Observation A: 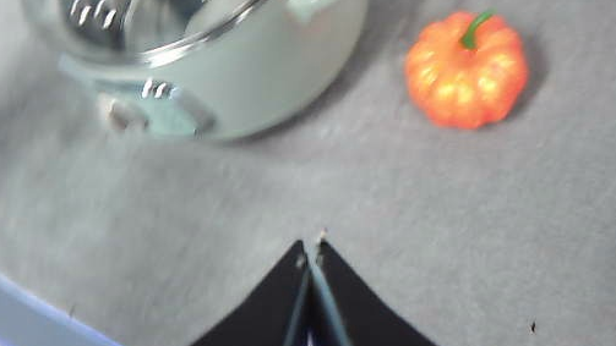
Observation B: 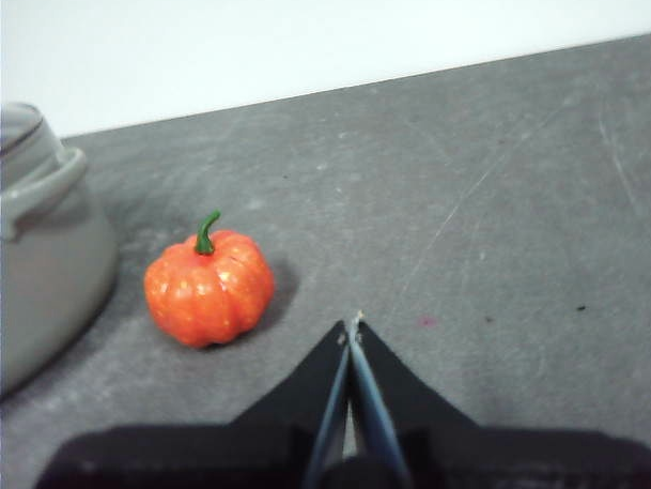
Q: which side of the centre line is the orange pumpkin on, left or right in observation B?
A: left
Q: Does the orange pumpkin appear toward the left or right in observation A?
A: right
